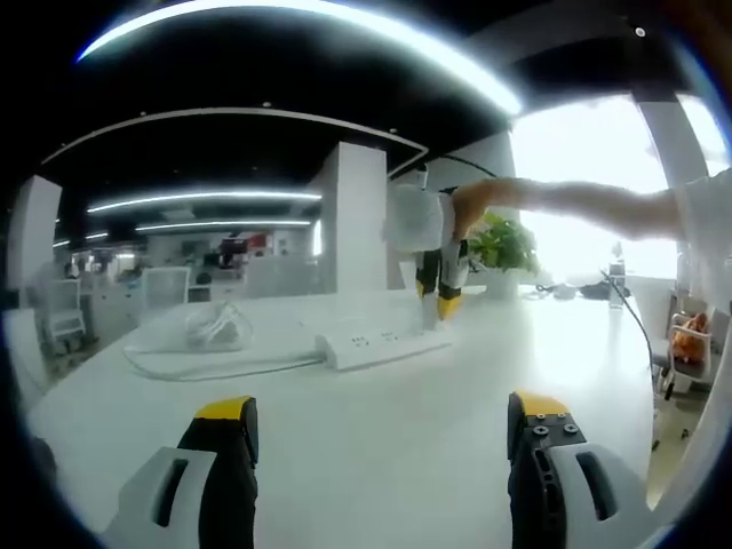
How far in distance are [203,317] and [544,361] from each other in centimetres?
49.1

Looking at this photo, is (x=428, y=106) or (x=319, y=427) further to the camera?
(x=428, y=106)

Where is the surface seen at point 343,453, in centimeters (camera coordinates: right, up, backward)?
(-1.8, -10.3, -11.8)

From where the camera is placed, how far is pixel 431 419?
155mm

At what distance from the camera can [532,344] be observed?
29.6cm

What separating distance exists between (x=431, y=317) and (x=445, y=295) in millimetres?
53

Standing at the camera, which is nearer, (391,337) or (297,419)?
(297,419)

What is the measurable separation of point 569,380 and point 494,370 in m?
0.09

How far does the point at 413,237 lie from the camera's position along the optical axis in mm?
263

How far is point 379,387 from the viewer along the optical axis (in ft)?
0.69

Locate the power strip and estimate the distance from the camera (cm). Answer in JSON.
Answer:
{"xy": [376, 341], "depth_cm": 29.1}

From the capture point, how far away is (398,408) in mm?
172

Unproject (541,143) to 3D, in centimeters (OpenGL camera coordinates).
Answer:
(140.6, 115.8, -141.4)

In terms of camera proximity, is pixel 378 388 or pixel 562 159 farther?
pixel 562 159

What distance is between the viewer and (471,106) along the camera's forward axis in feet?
5.68

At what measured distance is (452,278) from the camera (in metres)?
0.30

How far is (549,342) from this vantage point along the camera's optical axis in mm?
295
